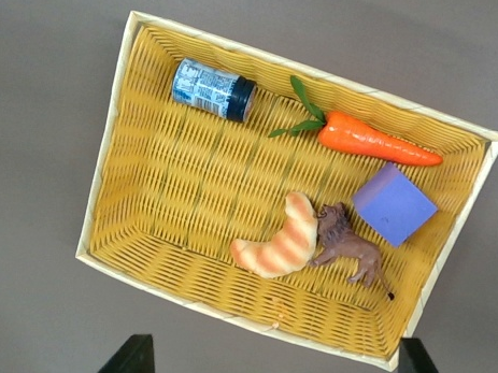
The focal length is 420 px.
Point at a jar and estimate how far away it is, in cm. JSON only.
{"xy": [211, 89], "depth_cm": 42.4}
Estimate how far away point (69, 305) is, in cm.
55.1
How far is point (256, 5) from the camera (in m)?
0.456
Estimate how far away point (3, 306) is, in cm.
55.5
